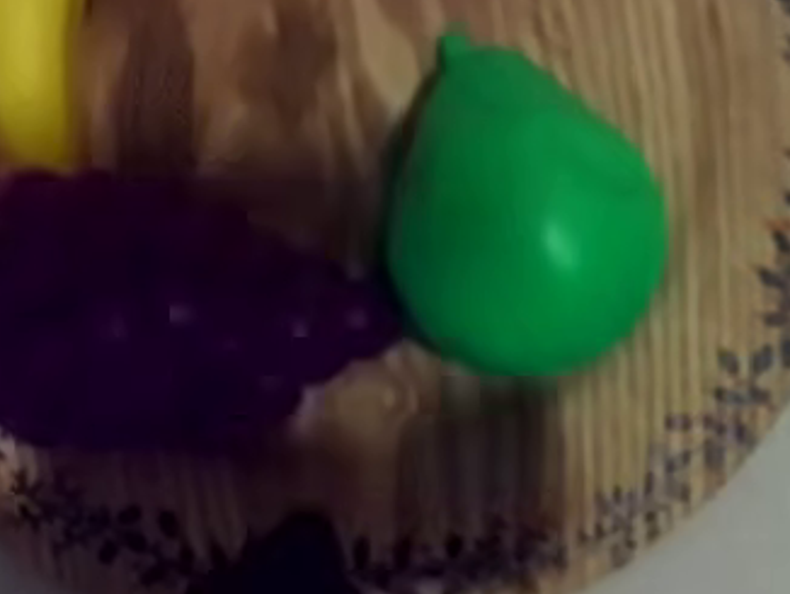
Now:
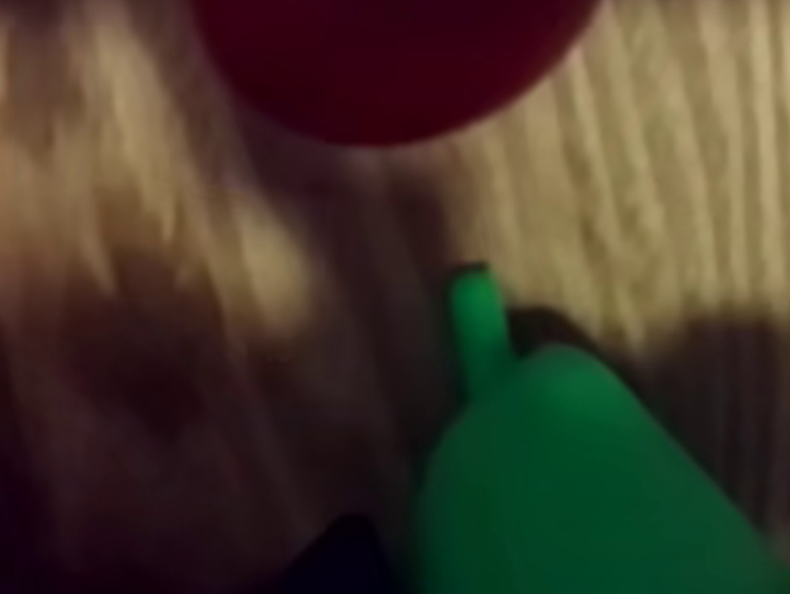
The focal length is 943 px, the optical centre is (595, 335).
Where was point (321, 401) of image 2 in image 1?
[390, 101]
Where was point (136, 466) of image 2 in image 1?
[270, 140]
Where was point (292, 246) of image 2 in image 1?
[382, 16]
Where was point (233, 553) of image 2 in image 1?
[322, 202]
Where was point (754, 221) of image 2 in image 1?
[622, 24]
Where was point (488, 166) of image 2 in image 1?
out of view
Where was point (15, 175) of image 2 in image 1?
out of view
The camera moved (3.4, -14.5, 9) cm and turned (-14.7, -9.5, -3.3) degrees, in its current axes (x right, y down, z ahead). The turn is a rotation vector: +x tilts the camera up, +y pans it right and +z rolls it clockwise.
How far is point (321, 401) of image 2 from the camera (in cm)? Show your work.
Match in image 1: (390, 101)
Lens distortion: too large to triangulate
Estimated depth ≈ 15.0 cm
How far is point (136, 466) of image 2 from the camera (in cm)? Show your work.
Match in image 1: (270, 140)
Lens distortion: too large to triangulate
Estimated depth ≈ 14.8 cm
